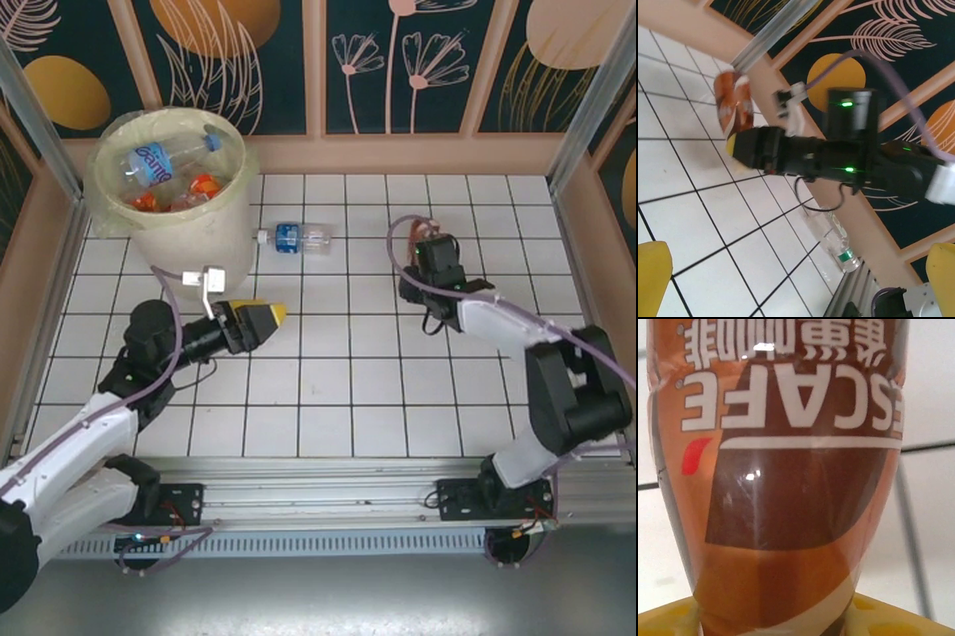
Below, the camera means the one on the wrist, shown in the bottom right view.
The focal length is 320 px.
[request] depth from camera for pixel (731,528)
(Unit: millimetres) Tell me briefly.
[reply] Estimated at 56 millimeters.
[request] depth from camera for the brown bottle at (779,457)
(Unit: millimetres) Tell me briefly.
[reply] Estimated at 54 millimeters.
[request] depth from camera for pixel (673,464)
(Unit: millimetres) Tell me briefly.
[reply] Estimated at 59 millimeters.
